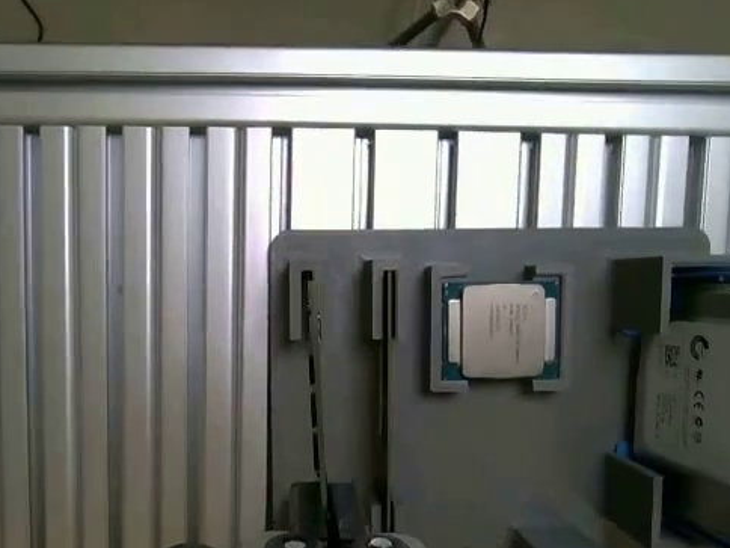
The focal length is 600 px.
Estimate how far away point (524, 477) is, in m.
0.289
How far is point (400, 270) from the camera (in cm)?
25.8
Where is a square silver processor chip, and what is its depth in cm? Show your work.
Location: (501, 316)
Edges: (503, 284), (503, 378)
Size in pixels = 378 − 284 = 94 px
Physical size ≈ 4.3 cm
Depth = focal length × physical size ÷ size in pixels = 600 × 4.3 ÷ 94 = 27.4 cm
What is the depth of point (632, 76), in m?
0.279
